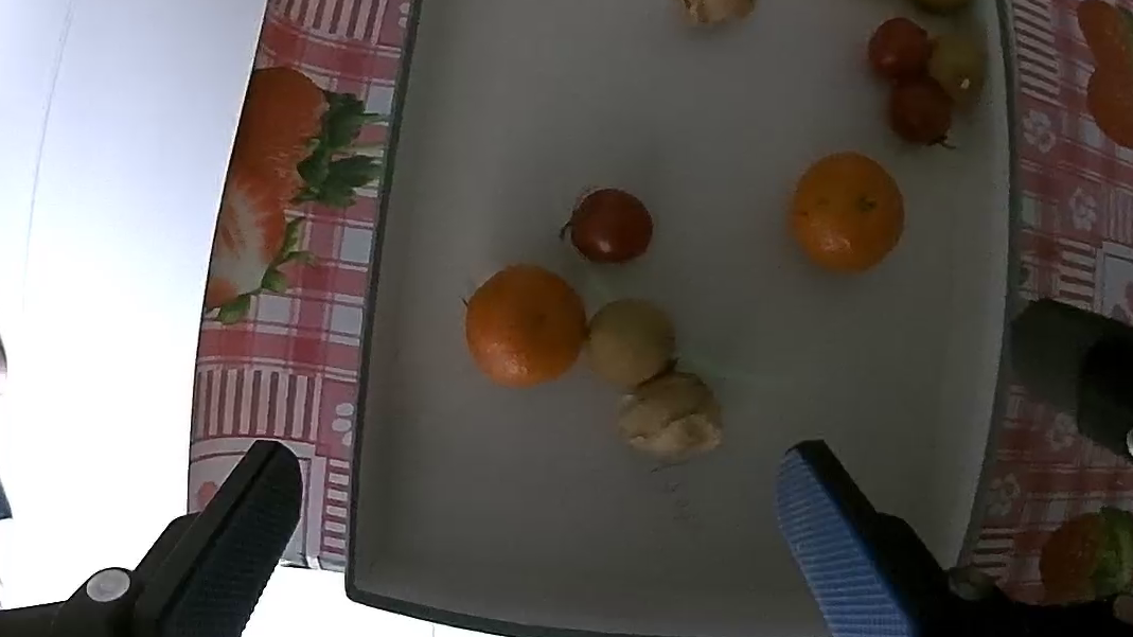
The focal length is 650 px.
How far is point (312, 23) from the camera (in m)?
0.209
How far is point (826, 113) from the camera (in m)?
0.209
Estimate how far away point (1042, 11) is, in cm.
20.8
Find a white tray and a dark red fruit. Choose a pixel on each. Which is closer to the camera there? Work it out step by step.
White tray: pixel (554, 68), depth ≈ 21.6 cm
Dark red fruit: pixel (607, 226), depth ≈ 19.4 cm
Comparison: 19.4 < 21.6
Answer: dark red fruit
